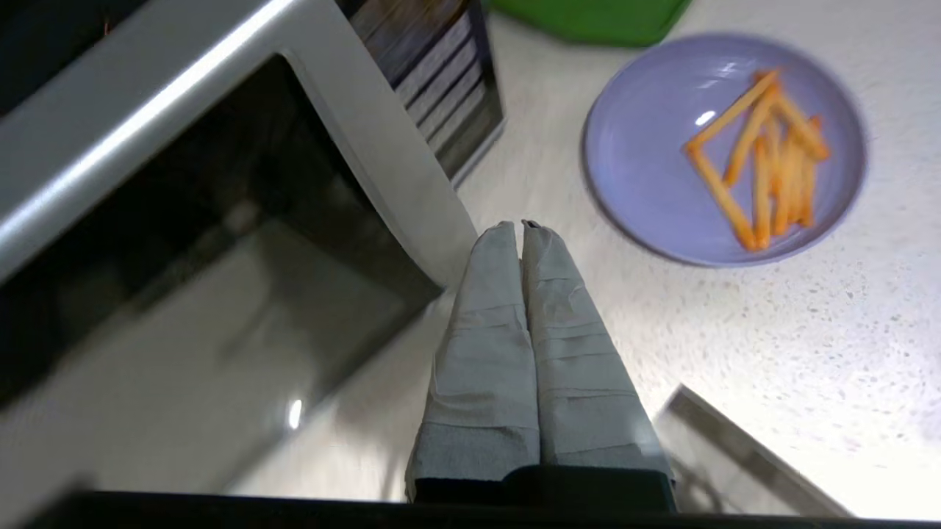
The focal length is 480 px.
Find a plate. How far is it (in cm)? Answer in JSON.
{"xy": [681, 83], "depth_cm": 39.2}
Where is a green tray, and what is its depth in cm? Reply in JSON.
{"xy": [615, 23], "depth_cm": 42.6}
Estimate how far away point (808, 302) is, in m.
0.341
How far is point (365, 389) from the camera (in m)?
0.376
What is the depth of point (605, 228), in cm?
38.1
